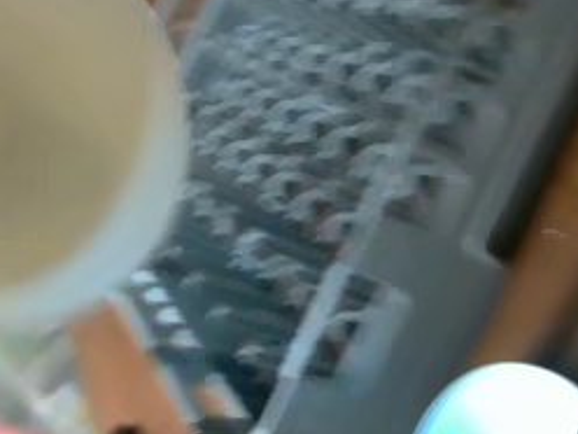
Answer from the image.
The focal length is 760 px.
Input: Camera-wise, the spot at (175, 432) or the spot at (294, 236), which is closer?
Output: The spot at (294, 236)
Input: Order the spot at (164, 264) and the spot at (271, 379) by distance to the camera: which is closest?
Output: The spot at (271, 379)
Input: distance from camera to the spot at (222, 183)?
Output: 68.9 centimetres
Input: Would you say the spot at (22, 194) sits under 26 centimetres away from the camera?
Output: Yes
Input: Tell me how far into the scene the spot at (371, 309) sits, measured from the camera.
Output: 39.6 centimetres
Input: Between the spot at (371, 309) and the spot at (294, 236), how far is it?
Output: 18.0 centimetres
